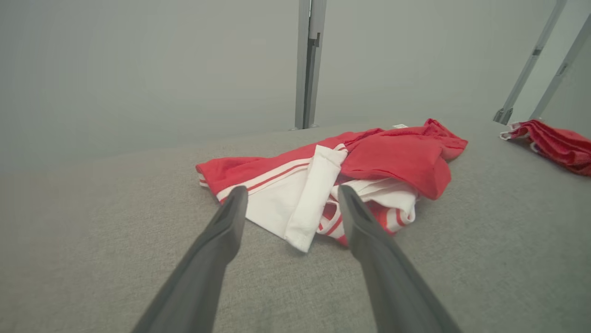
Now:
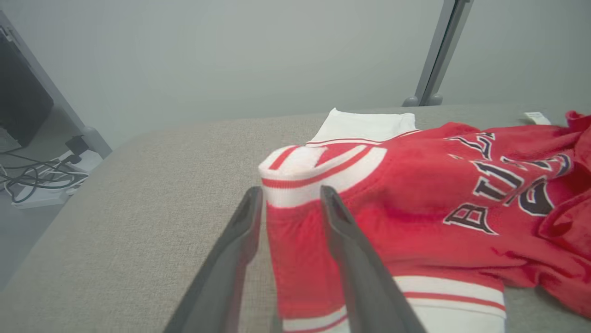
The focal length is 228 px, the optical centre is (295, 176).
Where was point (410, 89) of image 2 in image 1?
[290, 122]
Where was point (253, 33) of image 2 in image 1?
[117, 74]
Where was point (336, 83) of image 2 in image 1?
[217, 119]
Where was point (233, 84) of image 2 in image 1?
[102, 125]
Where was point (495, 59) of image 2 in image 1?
[353, 93]
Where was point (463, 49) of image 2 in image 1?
[325, 86]
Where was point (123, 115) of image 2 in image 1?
out of view
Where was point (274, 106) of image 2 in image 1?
[156, 145]
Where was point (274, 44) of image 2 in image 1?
[143, 84]
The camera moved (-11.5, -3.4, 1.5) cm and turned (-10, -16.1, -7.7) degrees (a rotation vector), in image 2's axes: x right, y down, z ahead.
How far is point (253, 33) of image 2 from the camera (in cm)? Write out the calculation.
In image 1: (117, 74)
Lens distortion: too large to triangulate
Depth by eye ≈ 50.3 cm
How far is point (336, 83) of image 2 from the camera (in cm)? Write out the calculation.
In image 1: (217, 119)
Lens distortion: small
With the camera's turn undone = (217, 119) rotated by (10, 16.1, 7.7) degrees = (292, 72)
Shift in x = 292 − 336 = -44 px
Pixels from centre = 292 − 295 = -3 px
Depth = (focal length × move right − pixels from centre × move ahead) ÷ shift = (228 × (-11.5) − (-3) × 1.5) ÷ (-44) = (-2622 − (-4.5)) ÷ (-44) = -2617.5 ÷ (-44) = 59.5 cm
